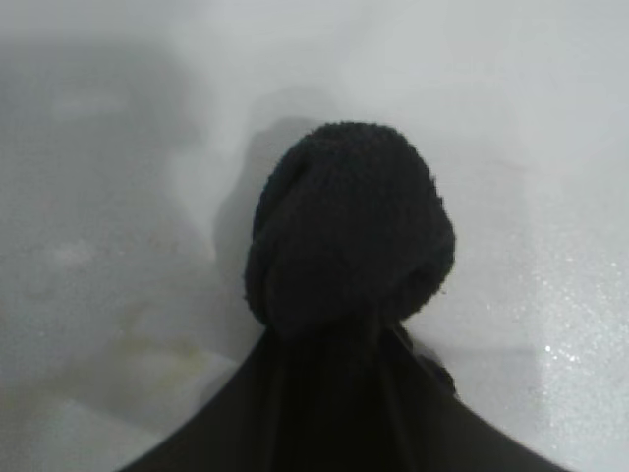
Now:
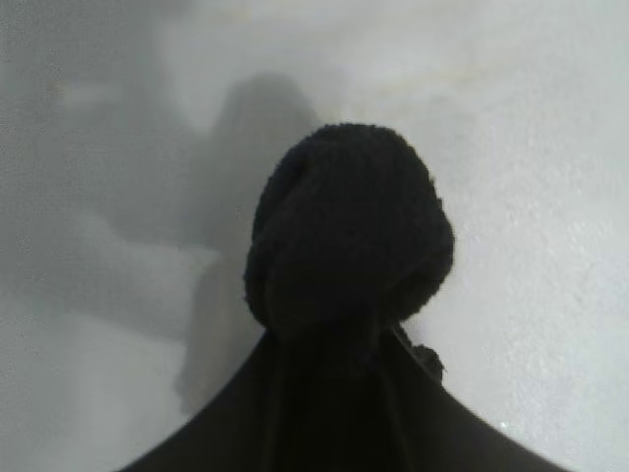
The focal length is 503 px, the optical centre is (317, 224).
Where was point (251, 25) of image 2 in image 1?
out of view
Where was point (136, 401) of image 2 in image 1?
out of view
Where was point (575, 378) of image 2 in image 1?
out of view
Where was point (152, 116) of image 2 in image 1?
out of view
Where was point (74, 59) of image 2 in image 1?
out of view
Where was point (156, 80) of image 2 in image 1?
out of view
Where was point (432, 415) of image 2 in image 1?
on the gripper
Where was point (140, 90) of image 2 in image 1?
out of view
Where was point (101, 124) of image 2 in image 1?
out of view
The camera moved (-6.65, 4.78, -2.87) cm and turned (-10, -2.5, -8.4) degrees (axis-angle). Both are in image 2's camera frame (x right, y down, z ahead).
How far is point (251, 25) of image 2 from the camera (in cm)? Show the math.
In image 1: out of view, so can't triangulate
Estimated depth: about 17.0 cm
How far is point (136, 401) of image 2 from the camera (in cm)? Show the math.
In image 1: out of view, so can't triangulate
Estimated depth: about 19.2 cm
